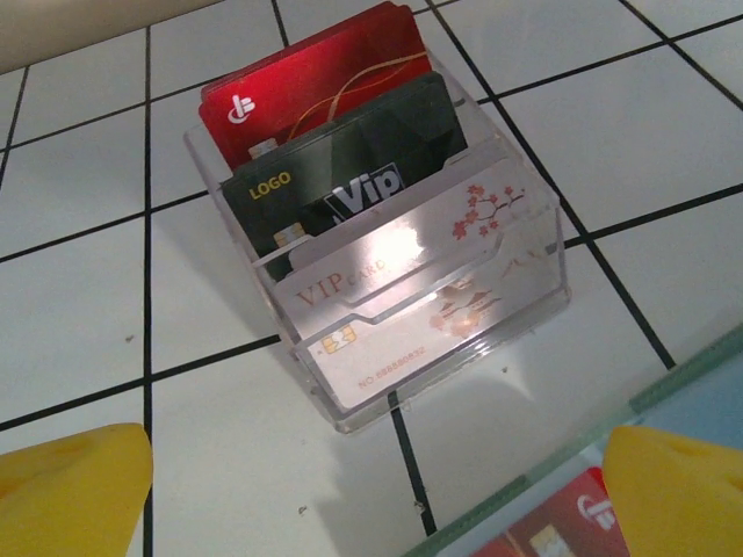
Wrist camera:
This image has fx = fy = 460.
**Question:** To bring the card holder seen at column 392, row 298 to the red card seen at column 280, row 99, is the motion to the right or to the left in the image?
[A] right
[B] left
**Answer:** B

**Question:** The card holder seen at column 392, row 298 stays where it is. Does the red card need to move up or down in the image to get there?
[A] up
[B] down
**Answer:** B

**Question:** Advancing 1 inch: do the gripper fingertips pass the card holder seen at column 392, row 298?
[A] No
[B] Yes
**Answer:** A

